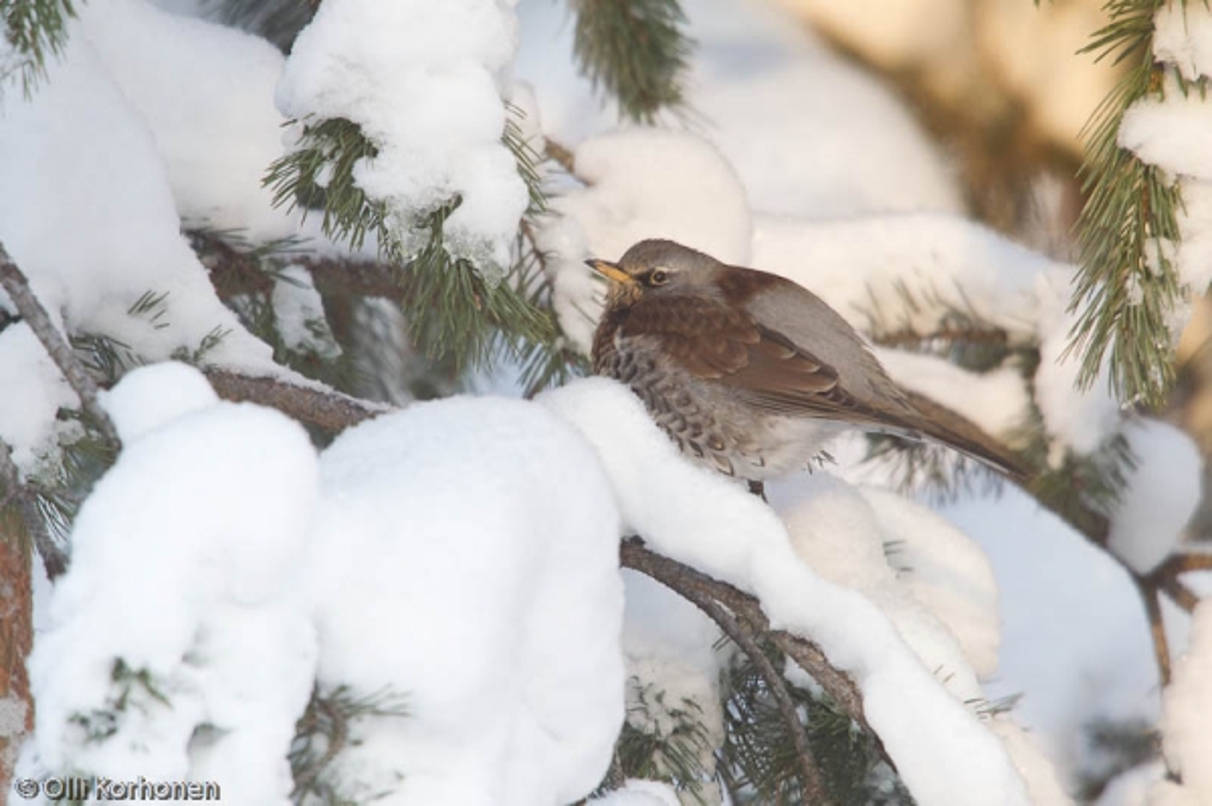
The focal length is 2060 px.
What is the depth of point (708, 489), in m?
0.828
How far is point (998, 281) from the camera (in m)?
1.261
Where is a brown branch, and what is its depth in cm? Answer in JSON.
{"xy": [756, 621], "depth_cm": 84.7}
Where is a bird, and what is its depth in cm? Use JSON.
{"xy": [748, 366], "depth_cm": 105.7}
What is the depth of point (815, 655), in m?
0.830
